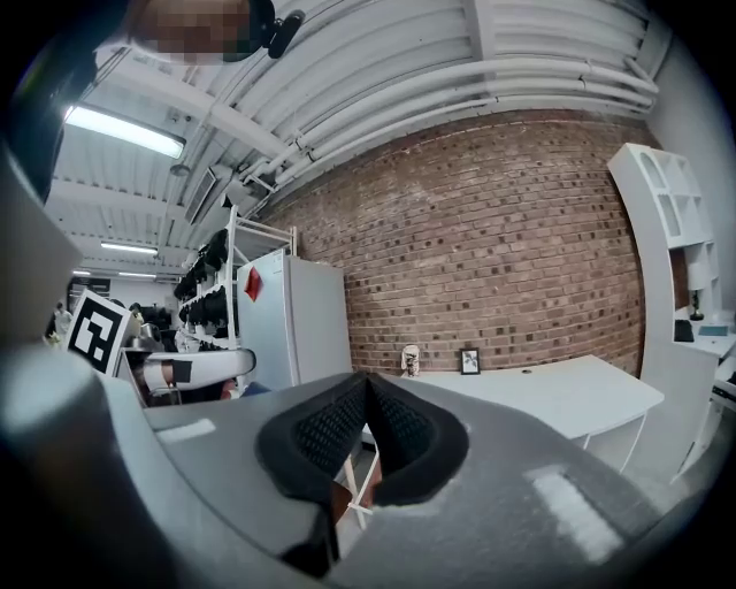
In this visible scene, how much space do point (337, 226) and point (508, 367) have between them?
1.56 m

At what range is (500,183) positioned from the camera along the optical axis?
81.8 cm

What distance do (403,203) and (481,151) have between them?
0.67m

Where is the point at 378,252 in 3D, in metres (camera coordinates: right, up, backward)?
(0.078, 0.282, -1.196)

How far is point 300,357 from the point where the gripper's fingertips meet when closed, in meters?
0.82

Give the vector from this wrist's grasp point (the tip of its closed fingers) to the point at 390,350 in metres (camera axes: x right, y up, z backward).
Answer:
(0.163, -0.343, -1.047)

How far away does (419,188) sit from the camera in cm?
105.8

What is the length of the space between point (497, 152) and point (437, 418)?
1483 mm

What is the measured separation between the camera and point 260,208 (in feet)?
5.84

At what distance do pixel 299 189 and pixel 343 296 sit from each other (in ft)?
4.28

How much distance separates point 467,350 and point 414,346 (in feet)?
1.04

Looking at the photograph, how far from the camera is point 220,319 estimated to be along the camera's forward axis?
36.95 inches

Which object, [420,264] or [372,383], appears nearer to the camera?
[372,383]

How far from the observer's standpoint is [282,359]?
759 mm

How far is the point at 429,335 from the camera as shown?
1.04 meters

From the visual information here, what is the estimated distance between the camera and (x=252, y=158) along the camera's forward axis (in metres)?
1.39

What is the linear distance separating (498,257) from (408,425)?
110.6 cm

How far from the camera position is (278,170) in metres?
1.38

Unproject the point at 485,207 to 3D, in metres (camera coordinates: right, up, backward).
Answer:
(0.714, 0.514, -0.872)

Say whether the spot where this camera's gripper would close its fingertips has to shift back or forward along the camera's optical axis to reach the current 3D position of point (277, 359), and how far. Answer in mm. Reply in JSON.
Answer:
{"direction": "forward", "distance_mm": 669}

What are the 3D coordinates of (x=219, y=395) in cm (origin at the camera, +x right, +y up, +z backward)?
(-16.5, -11.4, -14.2)

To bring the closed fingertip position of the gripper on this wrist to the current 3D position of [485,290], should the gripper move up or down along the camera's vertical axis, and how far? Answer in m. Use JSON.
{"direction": "up", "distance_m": 0.066}

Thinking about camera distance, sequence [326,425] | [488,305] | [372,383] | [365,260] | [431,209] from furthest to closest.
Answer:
[365,260]
[431,209]
[488,305]
[372,383]
[326,425]

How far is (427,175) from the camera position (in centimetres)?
102.8

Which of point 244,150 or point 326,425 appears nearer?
point 326,425

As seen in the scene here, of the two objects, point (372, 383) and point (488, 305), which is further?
point (488, 305)

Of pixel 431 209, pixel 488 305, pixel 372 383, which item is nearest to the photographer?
pixel 372 383
